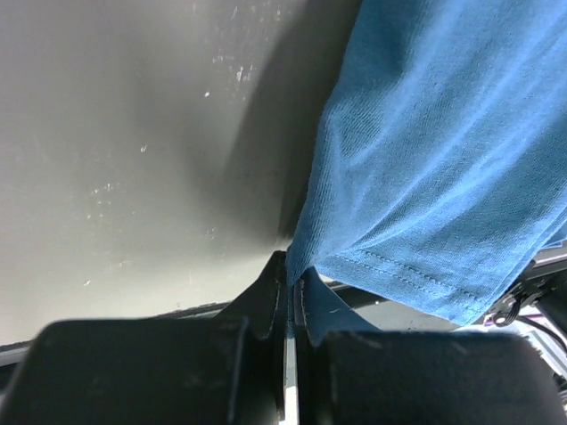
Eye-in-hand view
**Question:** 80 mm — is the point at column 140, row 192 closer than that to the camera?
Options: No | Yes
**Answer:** No

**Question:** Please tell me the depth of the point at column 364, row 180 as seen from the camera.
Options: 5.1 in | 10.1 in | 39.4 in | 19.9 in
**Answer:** 5.1 in

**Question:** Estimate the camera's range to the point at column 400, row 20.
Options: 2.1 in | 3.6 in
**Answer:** 3.6 in

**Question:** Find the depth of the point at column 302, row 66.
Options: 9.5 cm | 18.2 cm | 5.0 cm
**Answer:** 9.5 cm

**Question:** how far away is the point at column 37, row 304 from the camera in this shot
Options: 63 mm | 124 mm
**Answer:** 124 mm

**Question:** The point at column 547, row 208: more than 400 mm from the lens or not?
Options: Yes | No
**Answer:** No

